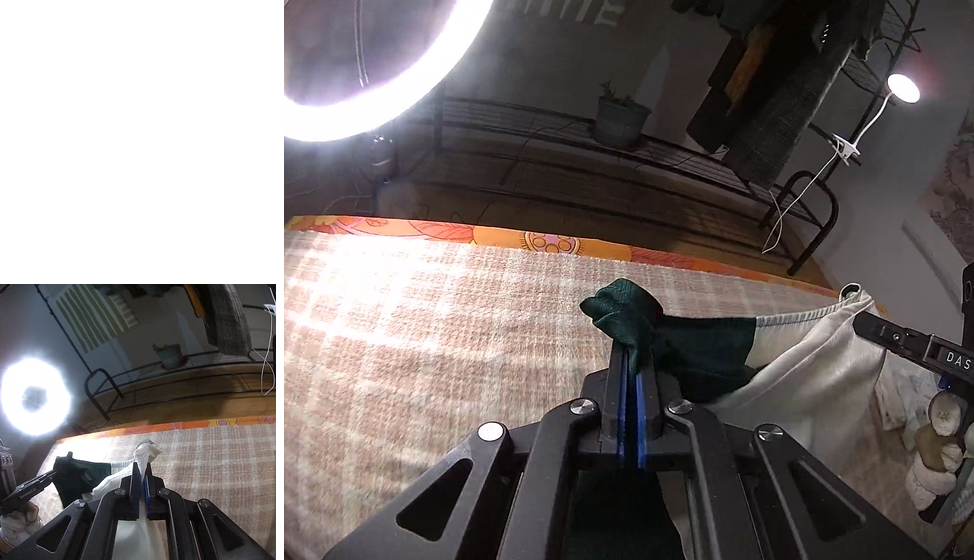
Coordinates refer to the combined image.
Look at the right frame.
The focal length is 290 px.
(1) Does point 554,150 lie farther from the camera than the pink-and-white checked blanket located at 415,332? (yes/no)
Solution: yes
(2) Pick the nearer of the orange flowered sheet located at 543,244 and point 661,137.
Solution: The closer one is the orange flowered sheet located at 543,244.
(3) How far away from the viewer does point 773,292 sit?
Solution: Its depth is about 329 millimetres.
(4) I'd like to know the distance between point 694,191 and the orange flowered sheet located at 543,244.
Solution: That's roughly 1091 millimetres.
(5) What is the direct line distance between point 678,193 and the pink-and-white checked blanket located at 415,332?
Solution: Estimated: 1092 millimetres.
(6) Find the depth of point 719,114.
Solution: I'd estimate 706 millimetres.
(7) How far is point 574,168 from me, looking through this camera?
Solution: That's 980 millimetres.
